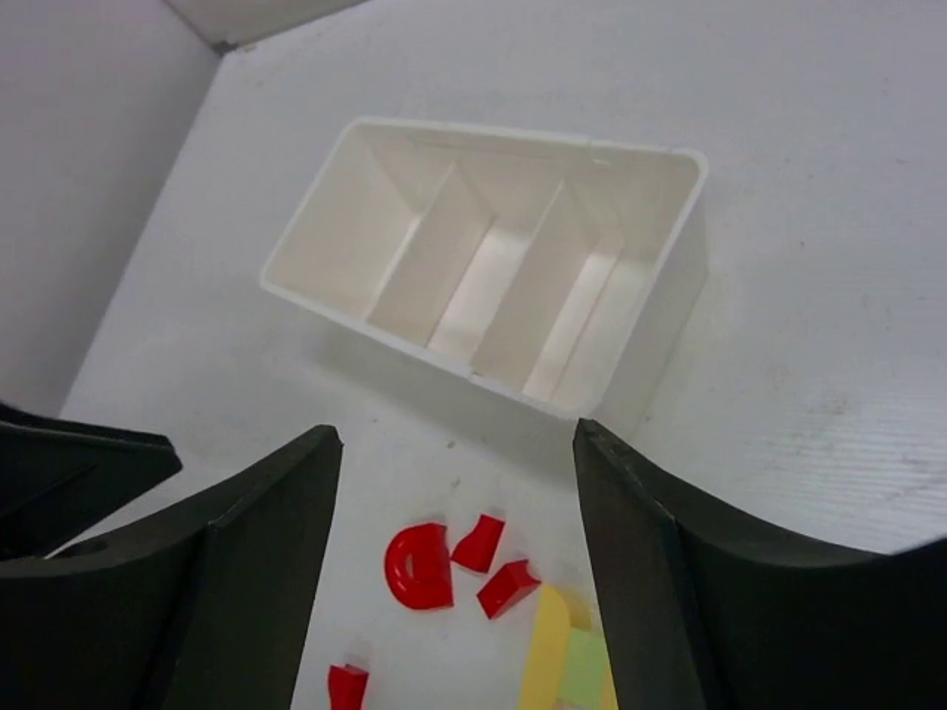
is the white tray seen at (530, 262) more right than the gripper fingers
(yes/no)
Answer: yes
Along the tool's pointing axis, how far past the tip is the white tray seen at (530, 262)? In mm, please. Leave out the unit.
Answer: 175
